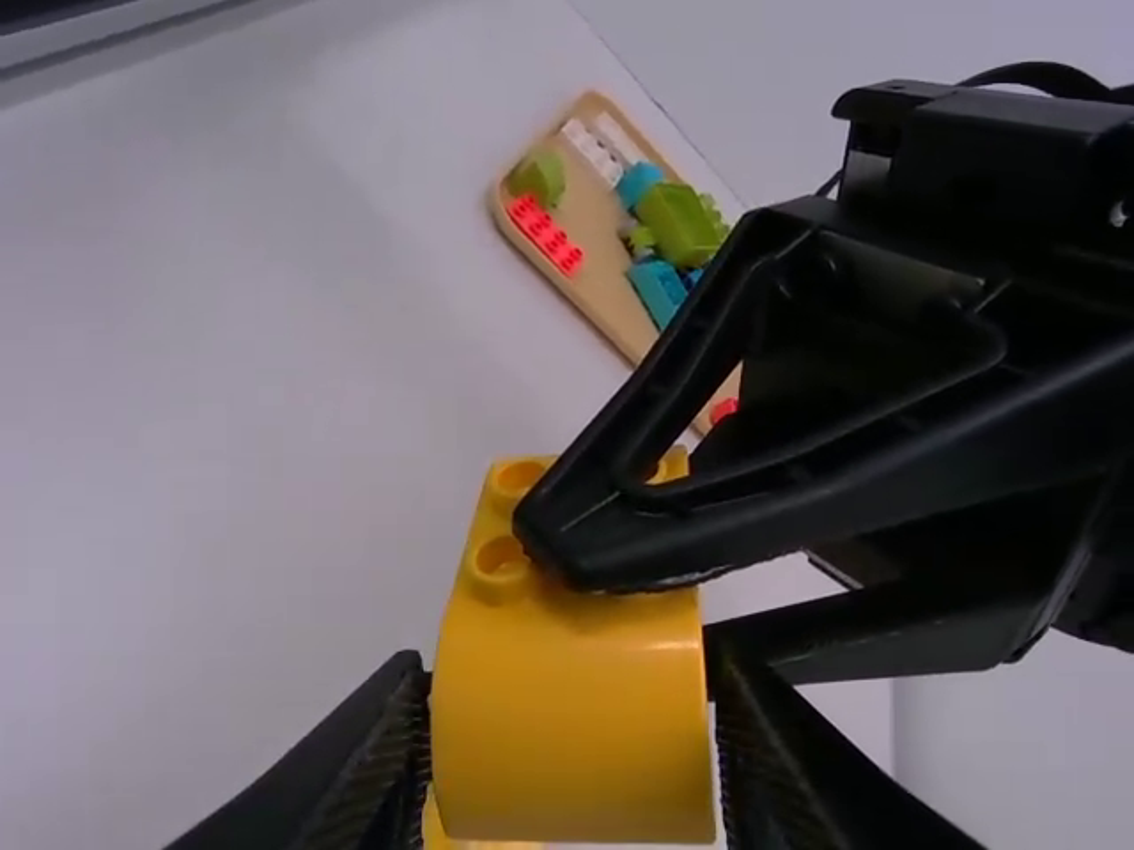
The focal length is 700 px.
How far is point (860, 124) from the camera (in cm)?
12.2
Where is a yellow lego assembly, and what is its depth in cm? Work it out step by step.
Pixel: (573, 755)
Edges: (436, 652), (704, 652)
Size in the image = 704 − 436 = 268 px
Real size ≈ 3.1 cm
Distance from the camera = focal length × real size ÷ size in the image = 700 × 3.1 ÷ 268 = 8.1 cm
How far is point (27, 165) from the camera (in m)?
0.28
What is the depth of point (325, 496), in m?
0.31
